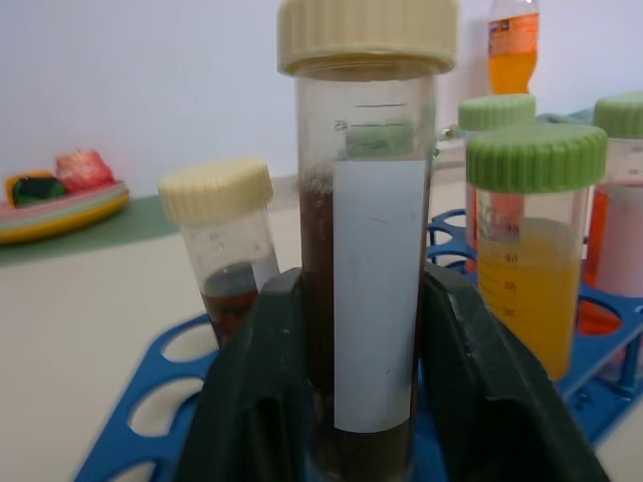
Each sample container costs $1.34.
Query: Along the viewing direction, how far away is the spot at pixel (485, 166)? Answer in m. Number only.
Result: 0.102
Query: Identify whichever of the spot at pixel (626, 304) and the dark maroon tube at pixel (366, 231) lies farther from the camera.
Result: spot at pixel (626, 304)
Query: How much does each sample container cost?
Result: Each sample container costs $1.34.
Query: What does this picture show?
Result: A dark gripper holds a capped tube of dark liquid, with other capped tubes in a blue rack on a table.
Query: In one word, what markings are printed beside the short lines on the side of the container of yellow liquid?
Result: Numbers
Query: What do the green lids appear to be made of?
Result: Ribbed plastic
Query: Is the spot at pixel (165, 373) less than 0.08 metres from the camera?
Result: No.
